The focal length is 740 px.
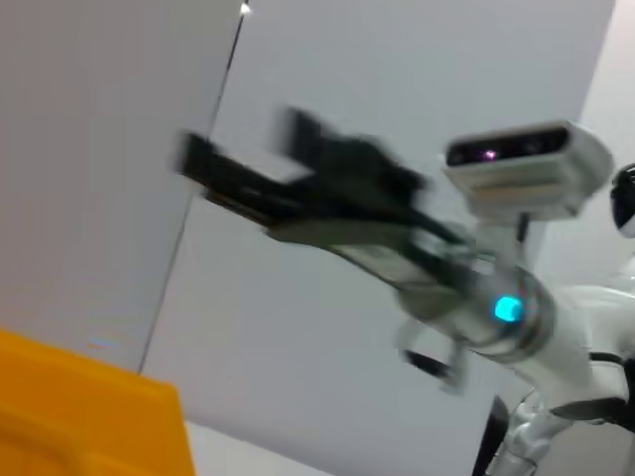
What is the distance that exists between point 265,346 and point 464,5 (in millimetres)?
443

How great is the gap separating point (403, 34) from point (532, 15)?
139mm

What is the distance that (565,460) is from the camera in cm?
234.7

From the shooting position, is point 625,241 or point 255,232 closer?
point 255,232

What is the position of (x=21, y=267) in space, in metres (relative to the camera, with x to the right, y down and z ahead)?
(-0.243, 0.025, 0.609)

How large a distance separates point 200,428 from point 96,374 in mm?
336

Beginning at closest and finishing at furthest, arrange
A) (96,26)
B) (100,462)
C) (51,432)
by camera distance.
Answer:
(51,432), (100,462), (96,26)

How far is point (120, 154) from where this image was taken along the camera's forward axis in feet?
2.301

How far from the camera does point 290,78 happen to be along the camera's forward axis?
0.854 meters

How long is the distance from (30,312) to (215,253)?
260mm

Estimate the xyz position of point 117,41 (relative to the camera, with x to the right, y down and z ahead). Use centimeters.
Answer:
(-17.3, -17.0, 64.8)

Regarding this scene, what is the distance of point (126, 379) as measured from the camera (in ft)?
1.700

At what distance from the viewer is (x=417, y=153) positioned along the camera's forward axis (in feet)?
2.729

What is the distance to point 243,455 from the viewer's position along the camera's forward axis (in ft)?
2.559

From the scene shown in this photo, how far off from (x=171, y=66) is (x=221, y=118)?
0.127 metres

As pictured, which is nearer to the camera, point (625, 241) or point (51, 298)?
point (51, 298)

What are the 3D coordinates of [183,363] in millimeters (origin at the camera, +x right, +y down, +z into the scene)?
(-157, 148, 865)

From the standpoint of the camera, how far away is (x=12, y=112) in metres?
0.549

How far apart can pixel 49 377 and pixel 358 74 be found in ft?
1.602

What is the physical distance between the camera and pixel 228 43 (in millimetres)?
852

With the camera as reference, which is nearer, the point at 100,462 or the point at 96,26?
the point at 100,462

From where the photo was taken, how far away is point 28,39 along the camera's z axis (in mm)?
544

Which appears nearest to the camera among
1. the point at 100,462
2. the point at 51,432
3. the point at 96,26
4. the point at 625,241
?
the point at 51,432
